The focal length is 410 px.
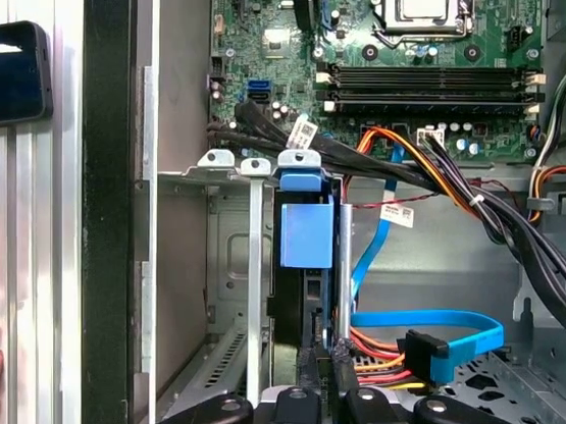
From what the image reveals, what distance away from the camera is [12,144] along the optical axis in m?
0.343

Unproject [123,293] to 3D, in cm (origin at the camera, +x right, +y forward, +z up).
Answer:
(-6.0, 15.5, -3.1)

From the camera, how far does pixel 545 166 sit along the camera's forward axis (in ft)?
0.894

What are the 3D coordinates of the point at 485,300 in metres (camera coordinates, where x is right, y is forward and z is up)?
(0.160, 0.311, -0.070)

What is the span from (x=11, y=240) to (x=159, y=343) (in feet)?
0.695

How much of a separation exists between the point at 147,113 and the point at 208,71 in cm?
16.1

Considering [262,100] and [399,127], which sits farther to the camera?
[262,100]

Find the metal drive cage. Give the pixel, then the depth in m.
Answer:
(241, 266), 0.323 m

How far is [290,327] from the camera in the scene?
171mm

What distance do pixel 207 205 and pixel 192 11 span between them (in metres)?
0.140

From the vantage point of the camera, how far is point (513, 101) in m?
0.277

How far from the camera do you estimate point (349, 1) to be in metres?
0.298

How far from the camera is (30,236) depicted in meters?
0.344

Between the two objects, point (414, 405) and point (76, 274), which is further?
point (76, 274)

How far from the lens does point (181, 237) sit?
25.9 cm

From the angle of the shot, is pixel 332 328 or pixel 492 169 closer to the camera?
pixel 332 328

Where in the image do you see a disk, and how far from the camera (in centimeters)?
[307,235], 16.5 centimeters

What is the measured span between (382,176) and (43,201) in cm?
27.8

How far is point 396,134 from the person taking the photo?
259 mm
